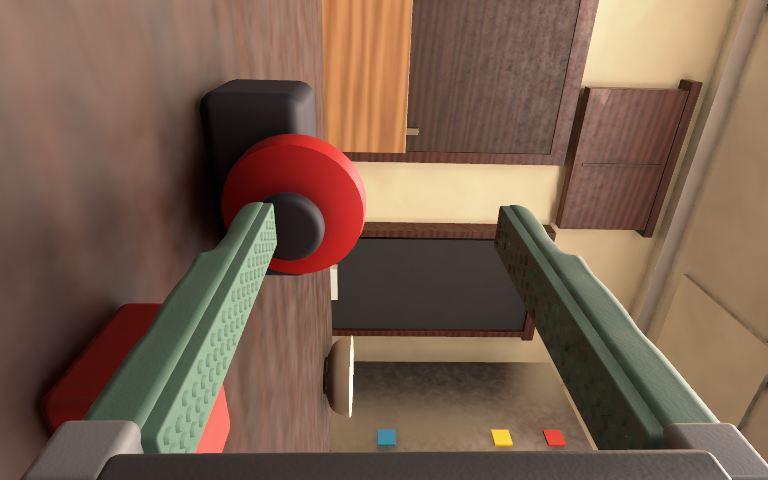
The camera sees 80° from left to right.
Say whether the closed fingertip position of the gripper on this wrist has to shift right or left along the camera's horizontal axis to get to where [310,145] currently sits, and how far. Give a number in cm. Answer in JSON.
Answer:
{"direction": "left", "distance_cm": 3.4}

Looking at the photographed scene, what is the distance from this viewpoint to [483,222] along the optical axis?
313.3cm

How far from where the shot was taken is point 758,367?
8.059 feet

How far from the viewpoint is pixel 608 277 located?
336.0 centimetres

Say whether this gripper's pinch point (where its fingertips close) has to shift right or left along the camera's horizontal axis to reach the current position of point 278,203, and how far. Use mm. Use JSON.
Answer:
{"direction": "left", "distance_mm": 45}

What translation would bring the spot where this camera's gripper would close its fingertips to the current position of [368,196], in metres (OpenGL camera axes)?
(-0.104, 0.283, -2.860)

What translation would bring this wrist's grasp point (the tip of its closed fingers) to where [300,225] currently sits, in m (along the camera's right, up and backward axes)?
(-0.037, 0.001, -0.028)

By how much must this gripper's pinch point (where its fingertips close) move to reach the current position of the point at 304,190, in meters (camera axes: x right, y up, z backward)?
(-0.037, 0.017, -0.036)

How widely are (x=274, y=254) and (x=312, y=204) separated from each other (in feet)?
0.094

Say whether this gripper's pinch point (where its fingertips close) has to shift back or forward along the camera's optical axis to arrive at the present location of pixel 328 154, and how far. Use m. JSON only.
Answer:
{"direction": "forward", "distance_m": 0.035}

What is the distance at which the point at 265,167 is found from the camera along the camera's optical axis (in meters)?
0.201

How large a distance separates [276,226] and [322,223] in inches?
0.77

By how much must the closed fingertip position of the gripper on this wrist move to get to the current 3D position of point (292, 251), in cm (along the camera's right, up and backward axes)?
(-4.1, -1.1, -3.3)

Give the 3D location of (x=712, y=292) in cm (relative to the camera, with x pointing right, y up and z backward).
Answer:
(203.8, -32.6, -283.3)

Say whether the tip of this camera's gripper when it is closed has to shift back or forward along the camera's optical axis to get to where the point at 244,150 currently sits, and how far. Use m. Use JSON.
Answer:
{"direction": "forward", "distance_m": 0.052}

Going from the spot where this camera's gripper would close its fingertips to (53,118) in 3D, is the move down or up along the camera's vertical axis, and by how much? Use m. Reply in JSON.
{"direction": "up", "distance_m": 0.026}

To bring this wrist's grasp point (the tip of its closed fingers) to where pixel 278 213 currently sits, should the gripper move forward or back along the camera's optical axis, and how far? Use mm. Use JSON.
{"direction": "forward", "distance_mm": 25}

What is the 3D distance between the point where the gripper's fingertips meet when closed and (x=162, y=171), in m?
0.092

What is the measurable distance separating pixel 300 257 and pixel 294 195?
1.12 inches

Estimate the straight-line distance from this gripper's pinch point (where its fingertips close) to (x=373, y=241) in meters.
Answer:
2.903
